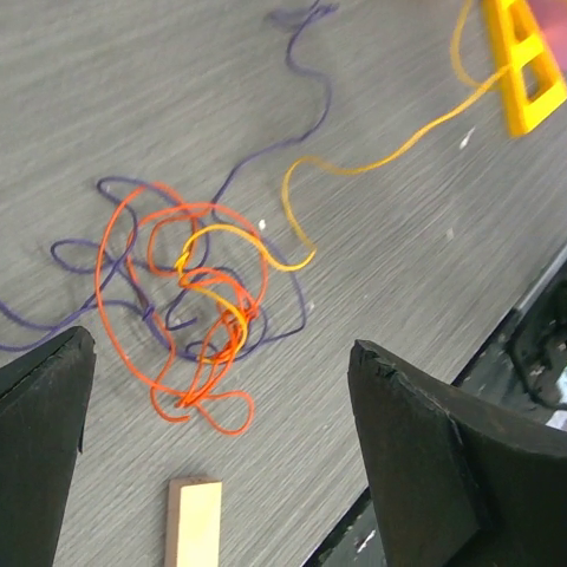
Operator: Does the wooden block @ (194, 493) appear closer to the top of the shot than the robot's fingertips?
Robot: no
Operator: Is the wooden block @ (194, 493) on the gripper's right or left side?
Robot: left
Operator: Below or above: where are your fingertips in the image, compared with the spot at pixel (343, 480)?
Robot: above
